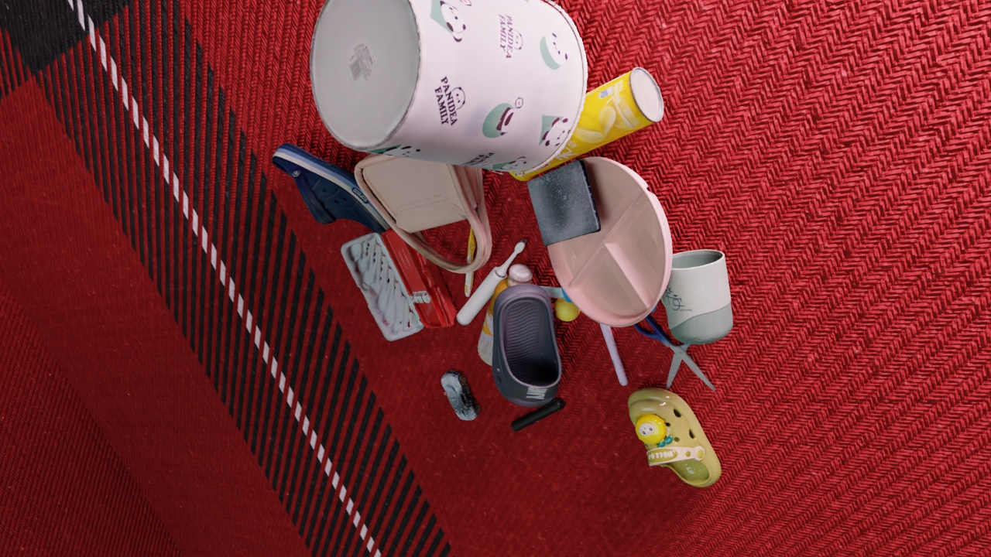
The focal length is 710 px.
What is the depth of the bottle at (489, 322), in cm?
113.2
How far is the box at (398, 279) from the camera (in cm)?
123.7
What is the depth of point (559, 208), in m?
0.958
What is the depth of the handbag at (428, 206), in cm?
108.8
